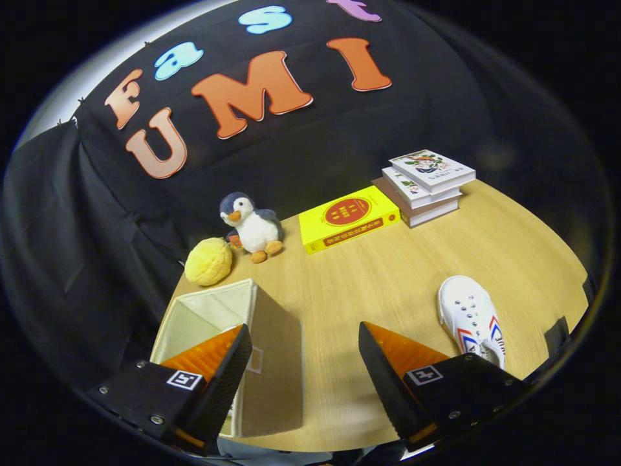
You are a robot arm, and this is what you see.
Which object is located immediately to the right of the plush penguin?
The yellow box or book
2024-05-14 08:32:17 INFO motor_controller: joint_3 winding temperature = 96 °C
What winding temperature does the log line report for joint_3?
96 °C
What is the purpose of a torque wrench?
A torque wrench is used to tighten a fastener to a specified torque.
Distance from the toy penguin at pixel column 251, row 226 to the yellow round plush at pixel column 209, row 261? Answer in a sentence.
Going straight from the yellow round plush at pixel column 209, row 261 to the toy penguin at pixel column 251, row 226 covers 16.9 cm.
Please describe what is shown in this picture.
A two-fingered gripper is held over a wooden table bearing several everyday objects, with a dark curtain and colourful letters behind it.
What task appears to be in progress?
Possibly picking up or tidying objects
